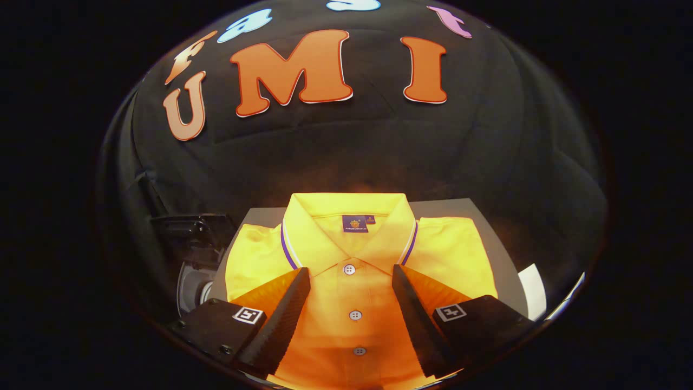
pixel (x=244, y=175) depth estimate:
57.9 centimeters
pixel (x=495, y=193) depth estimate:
70.9 centimeters
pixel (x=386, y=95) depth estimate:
42.2 centimeters
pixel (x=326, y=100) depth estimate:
42.2 centimeters
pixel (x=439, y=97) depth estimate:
42.0 centimeters
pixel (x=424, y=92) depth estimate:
41.1 centimeters
